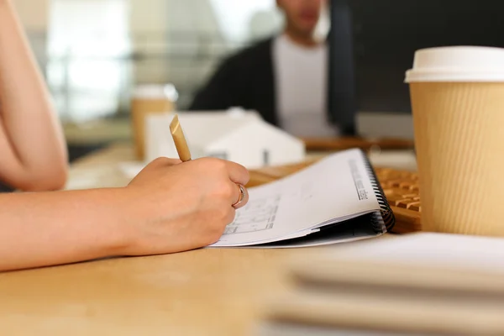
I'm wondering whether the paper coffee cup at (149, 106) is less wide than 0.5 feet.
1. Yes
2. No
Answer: 1.
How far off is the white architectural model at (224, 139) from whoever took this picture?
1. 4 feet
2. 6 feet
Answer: 1.
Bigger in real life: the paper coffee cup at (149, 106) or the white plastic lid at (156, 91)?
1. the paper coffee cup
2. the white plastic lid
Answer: 1.
